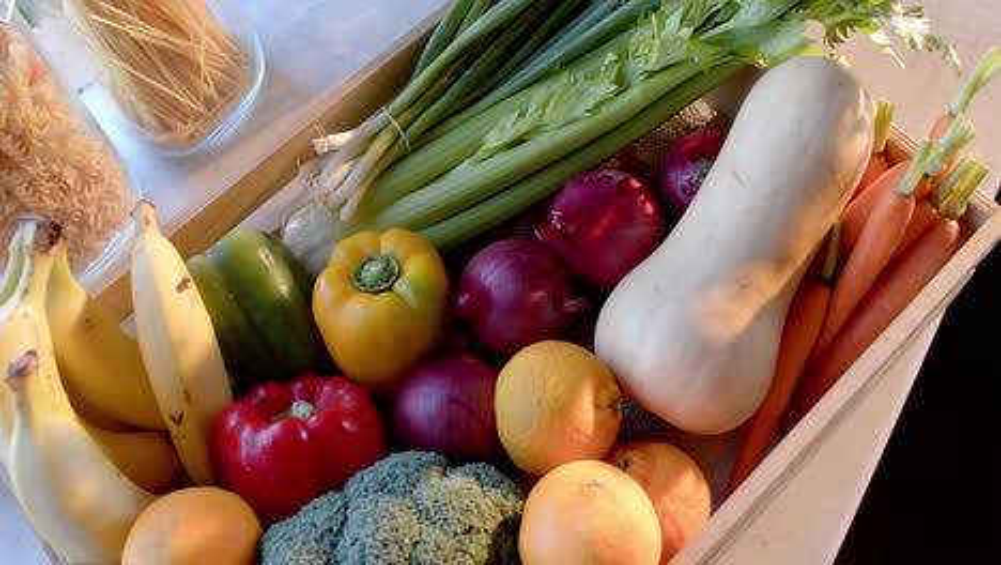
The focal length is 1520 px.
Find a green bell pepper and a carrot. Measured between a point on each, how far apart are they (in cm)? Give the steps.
Green bell pepper: pixel (259, 309), depth ≈ 88.4 cm
Carrot: pixel (788, 362), depth ≈ 85.2 cm
Gap in the image plane ≈ 30.3 cm
Depth gap = 88.4 − 85.2 = 3.2 cm
Distance = √(gap in the image plane² + depth gap²) = √(30.3² + 3.2²) = 30.5 cm
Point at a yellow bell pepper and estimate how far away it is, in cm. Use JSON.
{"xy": [381, 304], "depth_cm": 85.9}
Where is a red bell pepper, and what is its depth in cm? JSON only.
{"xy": [296, 441], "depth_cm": 82.0}
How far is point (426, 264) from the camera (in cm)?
88.0
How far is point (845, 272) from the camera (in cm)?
86.0
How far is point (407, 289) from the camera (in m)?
0.868
